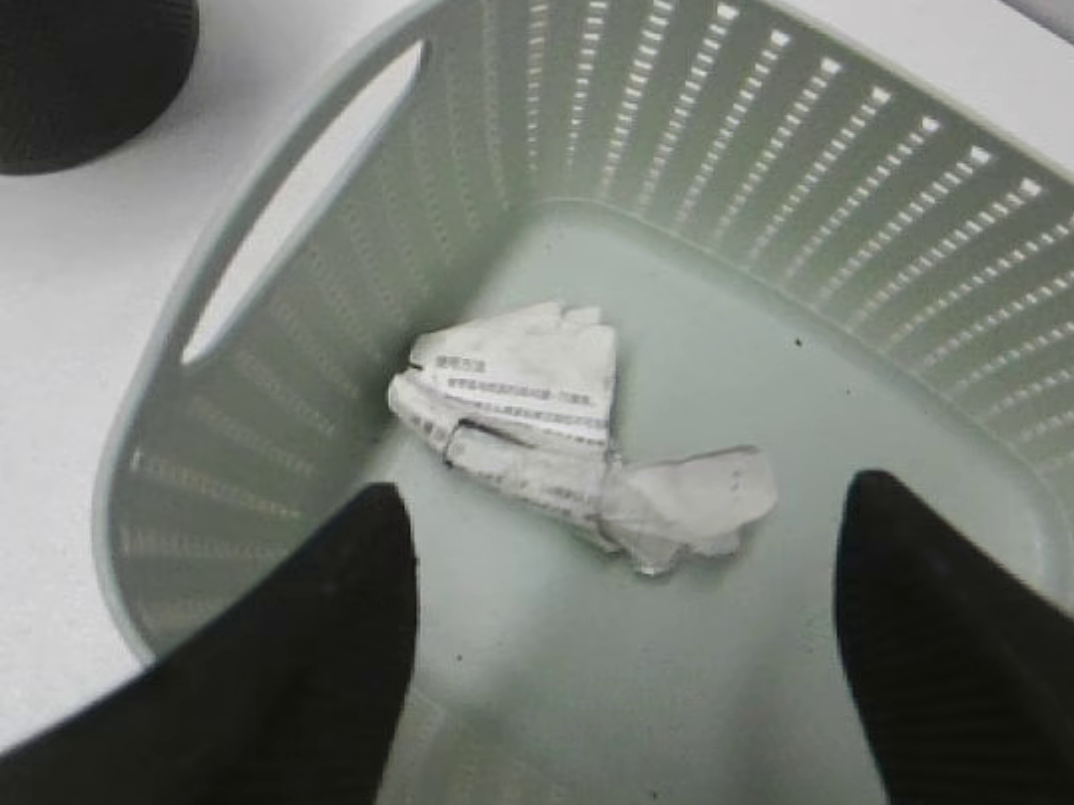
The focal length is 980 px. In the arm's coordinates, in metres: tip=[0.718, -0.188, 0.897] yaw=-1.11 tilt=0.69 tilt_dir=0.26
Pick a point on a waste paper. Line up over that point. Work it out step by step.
Waste paper: pixel (566, 429)
Going straight down, the gripper lands at: (546, 573)
Error right in the image ≈ 0.002 m
Error up in the image ≈ 0.030 m
Image right, in the arm's axes = (cos(yaw), sin(yaw)) = (cos(-1.11), sin(-1.11)) = (0.445, -0.896)
Image up, in the arm's axes = (-sin(yaw), cos(yaw)) = (0.896, 0.445)
Move = error right × image right + error up × image up = 0.002 × (0.445, -0.896) + 0.030 × (0.896, 0.445) = (0.028, 0.012) m
Target = tip + move = (0.718, -0.188) + (0.028, 0.012) = (0.746, -0.176) m
Length of the move = √(0.028² + 0.012²) = 0.030 m
Lined up before moving (within 0.02 m)? 0.030 ≥ 0.02, so no
